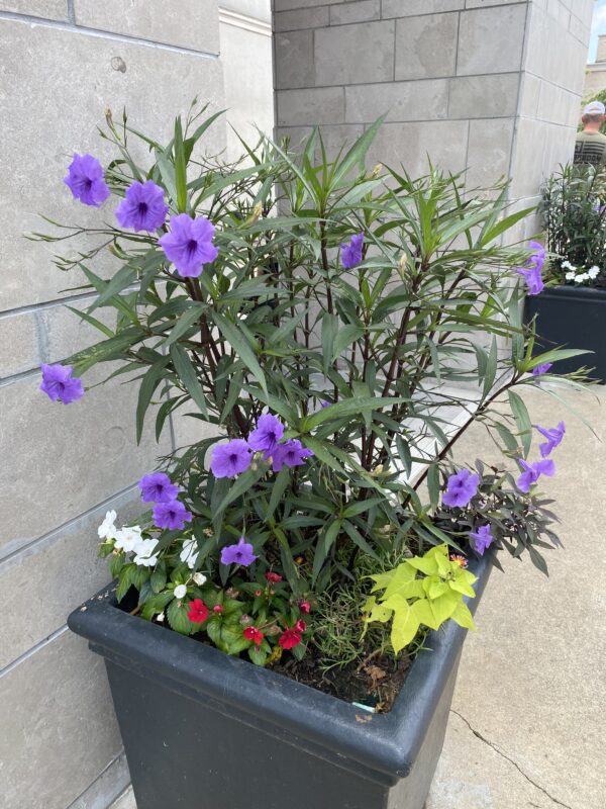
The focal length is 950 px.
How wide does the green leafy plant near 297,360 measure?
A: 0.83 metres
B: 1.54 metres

A

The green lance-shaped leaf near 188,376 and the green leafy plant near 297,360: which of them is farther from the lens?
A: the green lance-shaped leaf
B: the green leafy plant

B

